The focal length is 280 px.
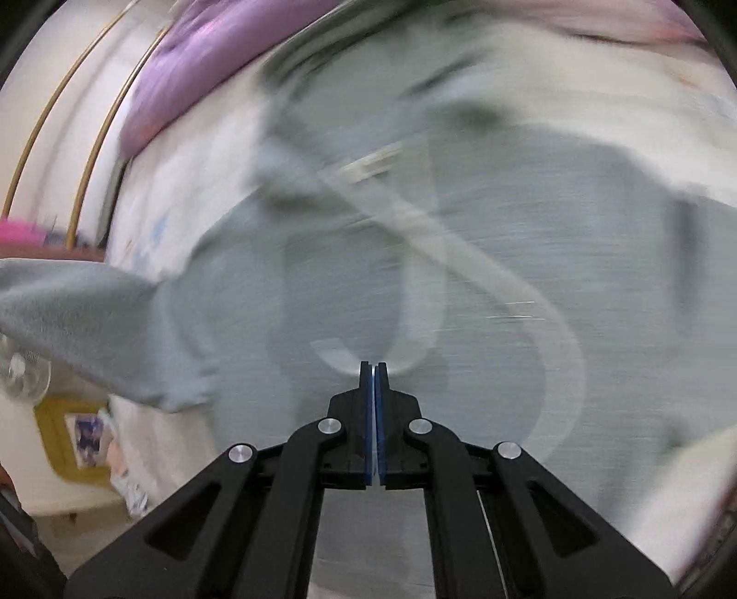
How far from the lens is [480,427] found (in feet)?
0.521

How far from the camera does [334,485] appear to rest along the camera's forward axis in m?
0.068

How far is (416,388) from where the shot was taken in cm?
17.8

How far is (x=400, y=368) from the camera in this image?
18.3 centimetres

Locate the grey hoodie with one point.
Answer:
(484, 286)
